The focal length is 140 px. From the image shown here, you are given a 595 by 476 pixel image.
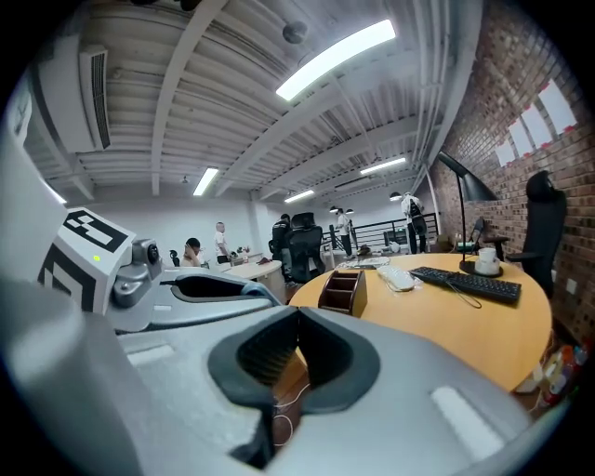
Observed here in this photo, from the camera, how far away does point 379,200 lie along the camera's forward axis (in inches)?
184.23

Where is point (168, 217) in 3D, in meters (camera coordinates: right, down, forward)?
(-3.357, -0.520, 2.843)

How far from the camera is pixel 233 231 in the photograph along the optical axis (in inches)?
169.23

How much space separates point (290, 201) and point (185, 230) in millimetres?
3410

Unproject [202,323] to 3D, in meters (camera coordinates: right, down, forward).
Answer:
(-0.068, 0.060, 0.078)

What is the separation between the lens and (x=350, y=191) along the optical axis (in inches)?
204.06

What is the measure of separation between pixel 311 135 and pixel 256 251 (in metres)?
3.934

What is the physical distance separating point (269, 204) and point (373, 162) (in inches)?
156.57

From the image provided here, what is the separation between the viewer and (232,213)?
431.2 centimetres

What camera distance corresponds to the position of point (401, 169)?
4.150m

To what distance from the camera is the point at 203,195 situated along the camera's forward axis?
3.580 m

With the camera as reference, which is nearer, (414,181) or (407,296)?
(407,296)

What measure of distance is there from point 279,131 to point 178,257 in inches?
147.46

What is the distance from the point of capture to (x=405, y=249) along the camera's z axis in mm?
3657

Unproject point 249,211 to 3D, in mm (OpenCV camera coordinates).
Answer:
(-1756, -919, 4818)

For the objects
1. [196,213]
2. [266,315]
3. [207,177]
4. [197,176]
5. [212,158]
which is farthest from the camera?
[196,213]

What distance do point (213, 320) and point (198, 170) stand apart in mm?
3948

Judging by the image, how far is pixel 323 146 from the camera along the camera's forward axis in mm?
3059

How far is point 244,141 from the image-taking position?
2.394m

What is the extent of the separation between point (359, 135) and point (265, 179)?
9.823 ft

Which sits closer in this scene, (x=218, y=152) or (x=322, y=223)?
(x=218, y=152)

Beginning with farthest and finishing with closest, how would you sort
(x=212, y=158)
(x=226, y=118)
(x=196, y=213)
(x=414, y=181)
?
(x=414, y=181) → (x=196, y=213) → (x=212, y=158) → (x=226, y=118)

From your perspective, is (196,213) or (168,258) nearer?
(168,258)
